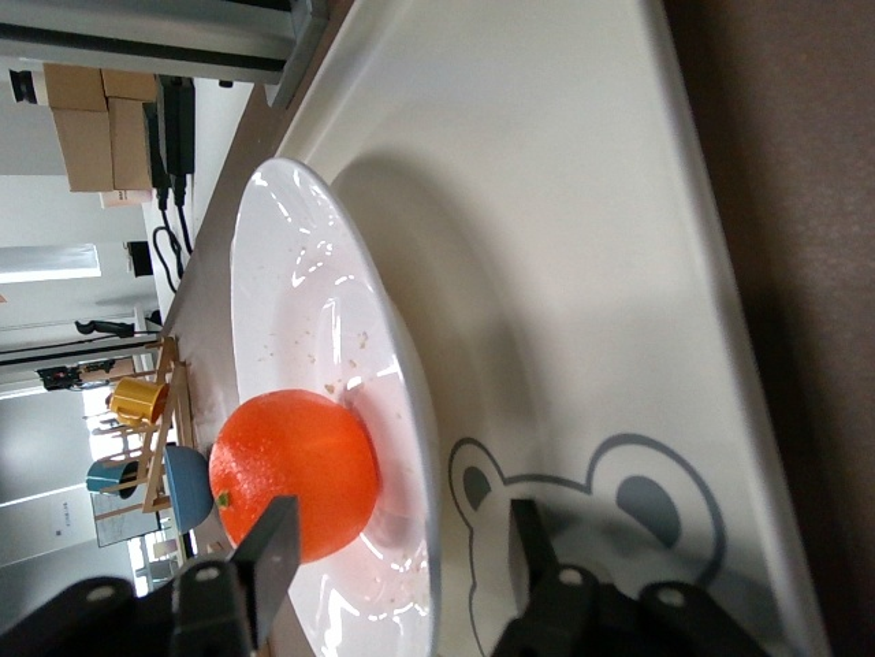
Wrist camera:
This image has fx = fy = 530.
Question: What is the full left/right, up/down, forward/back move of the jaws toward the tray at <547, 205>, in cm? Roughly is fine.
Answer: Relative to the gripper's fingertips, the tray at <547, 205> is positioned 4cm right, 9cm up and 2cm back.

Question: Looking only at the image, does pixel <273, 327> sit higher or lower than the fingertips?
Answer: In the image, pixel <273, 327> appears higher than the fingertips.

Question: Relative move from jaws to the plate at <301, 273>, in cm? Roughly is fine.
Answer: To bring the fingertips to the plate at <301, 273>, the gripper must move 6cm left, 8cm up and 10cm forward.

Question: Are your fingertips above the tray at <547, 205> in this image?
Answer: No.

